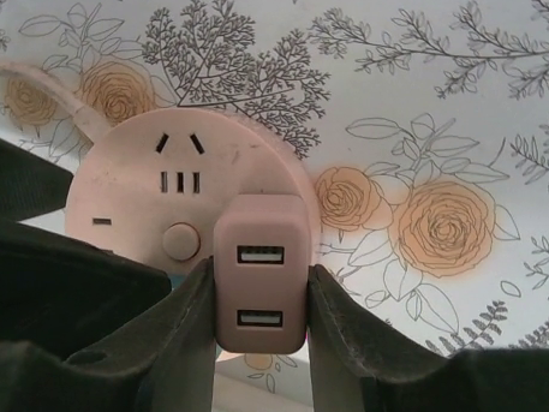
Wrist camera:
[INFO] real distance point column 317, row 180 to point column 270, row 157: 1.3 inches
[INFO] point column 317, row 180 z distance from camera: 7.7 inches
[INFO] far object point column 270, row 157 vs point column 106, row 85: point column 106, row 85
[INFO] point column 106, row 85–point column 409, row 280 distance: 6.1 inches
